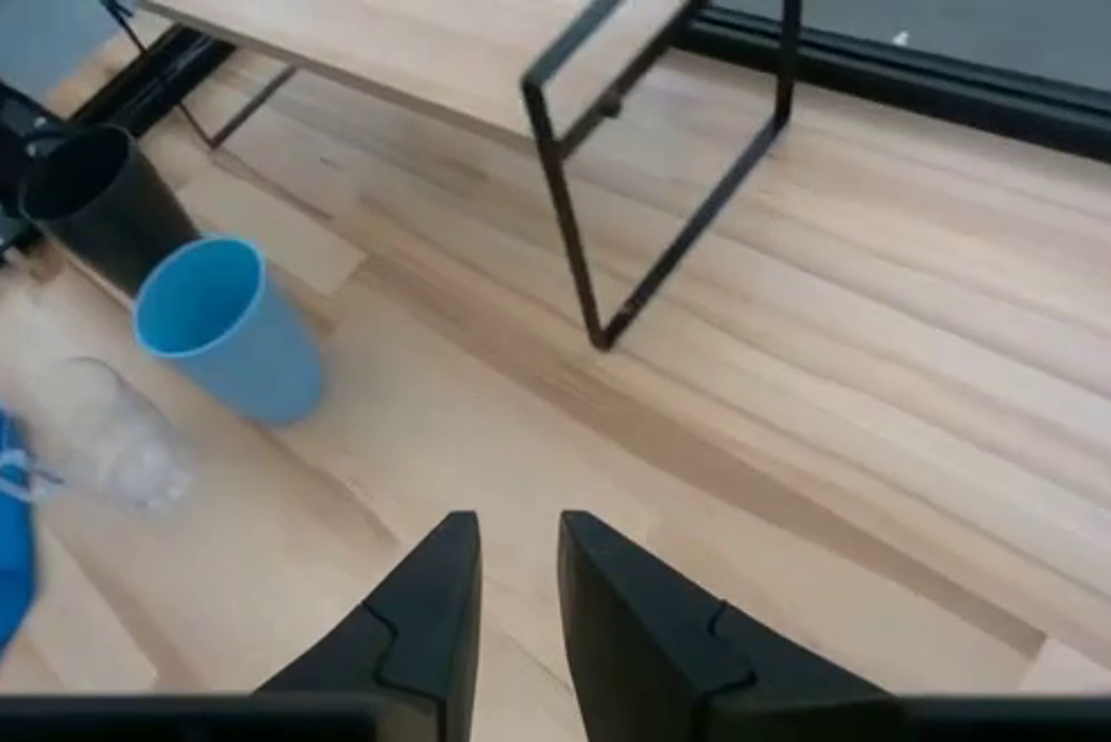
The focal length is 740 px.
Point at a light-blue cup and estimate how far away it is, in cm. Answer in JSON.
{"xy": [241, 343], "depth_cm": 38.1}
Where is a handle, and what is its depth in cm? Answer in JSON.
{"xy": [14, 457], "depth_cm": 50.9}
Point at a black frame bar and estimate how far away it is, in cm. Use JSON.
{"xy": [552, 146], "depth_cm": 30.4}
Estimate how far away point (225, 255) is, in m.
0.41
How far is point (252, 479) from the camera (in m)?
0.45
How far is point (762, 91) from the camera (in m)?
0.48
